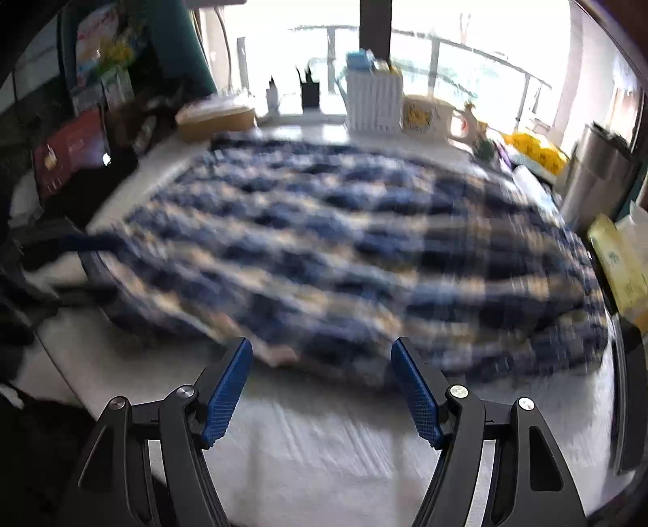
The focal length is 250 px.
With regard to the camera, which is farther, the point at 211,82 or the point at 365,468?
the point at 211,82

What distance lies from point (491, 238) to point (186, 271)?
234mm

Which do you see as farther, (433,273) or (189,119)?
(189,119)

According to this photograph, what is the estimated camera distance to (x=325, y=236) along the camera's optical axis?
18.8 centimetres

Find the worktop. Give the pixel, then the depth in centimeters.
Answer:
[324, 438], 11.7 centimeters

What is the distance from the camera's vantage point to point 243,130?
1.324ft

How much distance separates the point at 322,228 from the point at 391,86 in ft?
1.006

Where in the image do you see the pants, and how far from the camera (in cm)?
(344, 251), 17.8 cm

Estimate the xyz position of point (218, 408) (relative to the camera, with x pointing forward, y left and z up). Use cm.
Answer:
(7.0, 3.5, -4.4)

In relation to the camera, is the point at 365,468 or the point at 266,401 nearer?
the point at 365,468

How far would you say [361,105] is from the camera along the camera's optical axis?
0.339m

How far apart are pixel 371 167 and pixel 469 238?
0.424ft

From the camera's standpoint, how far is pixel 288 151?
282 mm

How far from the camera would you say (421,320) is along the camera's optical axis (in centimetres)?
14.0

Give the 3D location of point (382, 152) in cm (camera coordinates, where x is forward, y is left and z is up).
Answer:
(26.4, -7.3, 14.8)

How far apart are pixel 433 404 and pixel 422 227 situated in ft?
0.464

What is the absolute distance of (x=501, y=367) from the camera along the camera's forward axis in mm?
117

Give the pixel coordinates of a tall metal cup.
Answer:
(595,174)

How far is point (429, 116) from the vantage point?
0.329m

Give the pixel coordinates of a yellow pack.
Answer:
[620,260]

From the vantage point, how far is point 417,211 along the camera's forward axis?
18.5 centimetres
